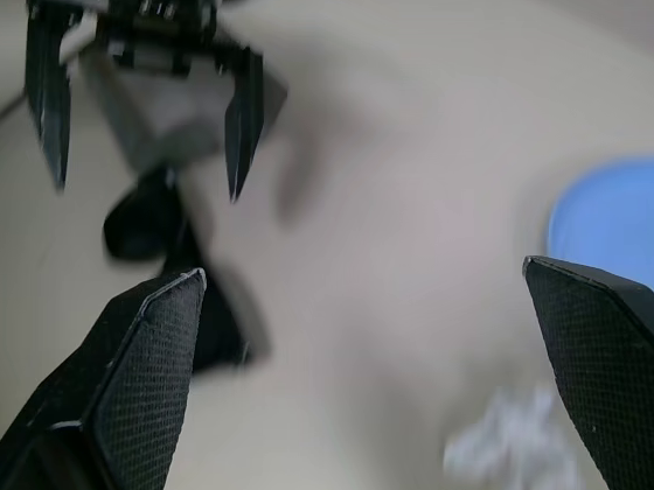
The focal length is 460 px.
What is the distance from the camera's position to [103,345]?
64mm

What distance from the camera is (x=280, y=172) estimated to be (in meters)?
0.32

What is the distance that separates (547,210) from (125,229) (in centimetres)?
26.3

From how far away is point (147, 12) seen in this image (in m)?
0.21

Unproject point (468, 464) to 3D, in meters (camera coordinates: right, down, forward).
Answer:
(0.060, 0.094, 0.194)

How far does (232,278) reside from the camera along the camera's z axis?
26.0cm

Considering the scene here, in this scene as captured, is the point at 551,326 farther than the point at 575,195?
No

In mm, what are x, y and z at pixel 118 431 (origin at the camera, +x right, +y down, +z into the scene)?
(-28, 25, 60)

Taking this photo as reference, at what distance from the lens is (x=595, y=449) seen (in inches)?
2.99

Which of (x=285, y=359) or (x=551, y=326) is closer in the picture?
(x=551, y=326)

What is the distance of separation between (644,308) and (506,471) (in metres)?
0.15

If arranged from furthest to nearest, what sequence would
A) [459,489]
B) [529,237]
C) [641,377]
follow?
1. [529,237]
2. [459,489]
3. [641,377]

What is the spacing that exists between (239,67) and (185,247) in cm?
10.2

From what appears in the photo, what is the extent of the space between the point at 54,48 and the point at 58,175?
56mm

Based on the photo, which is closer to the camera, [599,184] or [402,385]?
[402,385]

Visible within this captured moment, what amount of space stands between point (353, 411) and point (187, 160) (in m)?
0.20

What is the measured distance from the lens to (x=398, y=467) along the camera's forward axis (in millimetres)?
197

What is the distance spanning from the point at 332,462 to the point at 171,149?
0.762ft

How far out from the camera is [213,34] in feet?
0.76

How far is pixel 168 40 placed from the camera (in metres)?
0.23

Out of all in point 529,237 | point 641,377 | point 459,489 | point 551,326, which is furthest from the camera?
point 529,237

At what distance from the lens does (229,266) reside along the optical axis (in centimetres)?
26.5

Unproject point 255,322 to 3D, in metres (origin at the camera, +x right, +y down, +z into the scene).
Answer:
(-0.038, 0.041, 0.242)
